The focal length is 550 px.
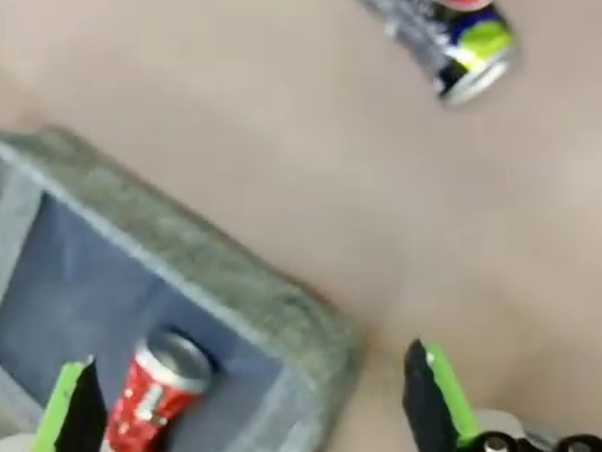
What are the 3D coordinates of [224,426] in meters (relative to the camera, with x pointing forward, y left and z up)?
(0.329, 0.046, -0.125)

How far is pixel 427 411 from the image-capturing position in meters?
0.121

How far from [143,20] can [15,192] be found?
0.505 ft

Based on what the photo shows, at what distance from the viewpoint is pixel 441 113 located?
0.964ft

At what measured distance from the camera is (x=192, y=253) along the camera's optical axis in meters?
0.293

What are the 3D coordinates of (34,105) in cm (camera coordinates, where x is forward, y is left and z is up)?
(37.4, 19.7, 9.1)

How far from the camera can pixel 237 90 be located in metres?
0.328

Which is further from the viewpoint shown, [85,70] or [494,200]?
[85,70]

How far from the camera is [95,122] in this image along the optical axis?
358 millimetres

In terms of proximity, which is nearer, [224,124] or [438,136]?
[438,136]

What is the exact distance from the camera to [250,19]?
32.4 centimetres

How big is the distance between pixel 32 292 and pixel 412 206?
0.272 metres

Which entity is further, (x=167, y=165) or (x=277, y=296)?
(x=167, y=165)

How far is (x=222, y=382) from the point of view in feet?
1.078

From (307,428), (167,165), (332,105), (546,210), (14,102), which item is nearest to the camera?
(307,428)

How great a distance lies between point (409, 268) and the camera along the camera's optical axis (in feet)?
0.988

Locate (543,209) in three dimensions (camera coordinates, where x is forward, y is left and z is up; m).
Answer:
(0.279, -0.131, 0.009)

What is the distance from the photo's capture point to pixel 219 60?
0.331 m

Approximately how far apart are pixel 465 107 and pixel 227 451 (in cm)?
24.9

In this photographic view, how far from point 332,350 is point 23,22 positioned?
0.338 metres

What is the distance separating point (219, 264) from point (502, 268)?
15.3 cm

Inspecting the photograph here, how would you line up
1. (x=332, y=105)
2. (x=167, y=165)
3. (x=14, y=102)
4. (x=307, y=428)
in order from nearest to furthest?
(x=307, y=428) < (x=332, y=105) < (x=167, y=165) < (x=14, y=102)
